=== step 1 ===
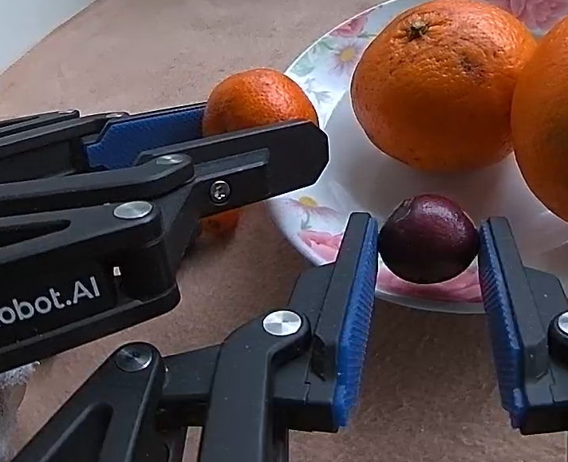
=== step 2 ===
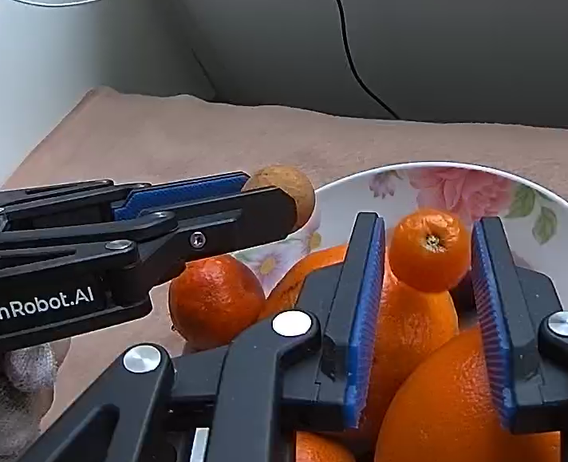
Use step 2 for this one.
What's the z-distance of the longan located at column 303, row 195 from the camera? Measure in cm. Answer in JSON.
{"answer_cm": 17.7}
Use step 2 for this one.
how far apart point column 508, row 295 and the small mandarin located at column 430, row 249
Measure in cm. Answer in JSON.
{"answer_cm": 4.4}
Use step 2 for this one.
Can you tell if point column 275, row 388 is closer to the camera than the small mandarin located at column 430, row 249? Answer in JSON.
{"answer": true}
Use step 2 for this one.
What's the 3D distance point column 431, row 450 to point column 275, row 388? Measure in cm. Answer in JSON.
{"answer_cm": 5.0}
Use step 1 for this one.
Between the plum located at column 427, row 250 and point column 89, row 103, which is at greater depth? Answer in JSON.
{"answer": "point column 89, row 103"}
